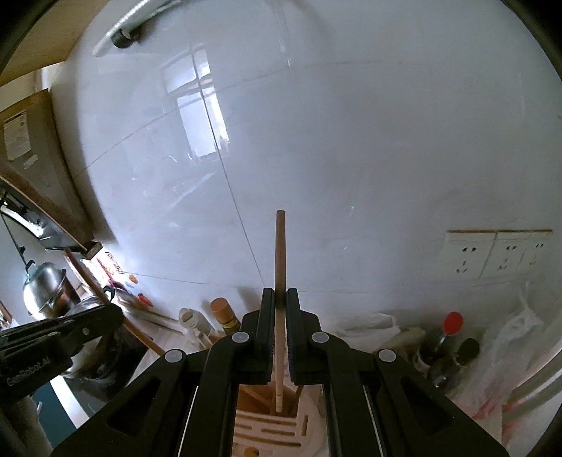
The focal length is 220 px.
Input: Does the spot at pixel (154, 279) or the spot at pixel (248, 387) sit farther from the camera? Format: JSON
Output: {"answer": "spot at pixel (154, 279)"}
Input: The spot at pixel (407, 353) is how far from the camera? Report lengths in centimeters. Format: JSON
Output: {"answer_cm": 32.0}
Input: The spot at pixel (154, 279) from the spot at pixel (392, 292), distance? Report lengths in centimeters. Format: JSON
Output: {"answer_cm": 49.3}
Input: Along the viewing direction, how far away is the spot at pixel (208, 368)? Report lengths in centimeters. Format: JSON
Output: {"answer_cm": 5.9}
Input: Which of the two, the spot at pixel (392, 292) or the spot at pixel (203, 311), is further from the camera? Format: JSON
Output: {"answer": "spot at pixel (203, 311)"}
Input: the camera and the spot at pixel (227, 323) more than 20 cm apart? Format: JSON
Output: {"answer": true}
